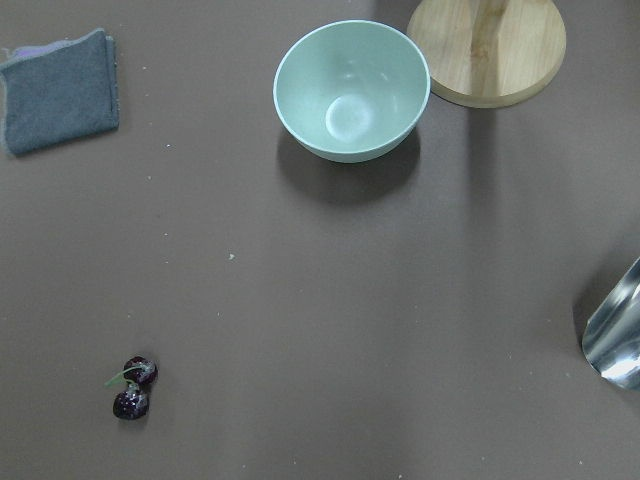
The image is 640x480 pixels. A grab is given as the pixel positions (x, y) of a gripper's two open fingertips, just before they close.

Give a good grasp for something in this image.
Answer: [[116, 384], [165, 392]]

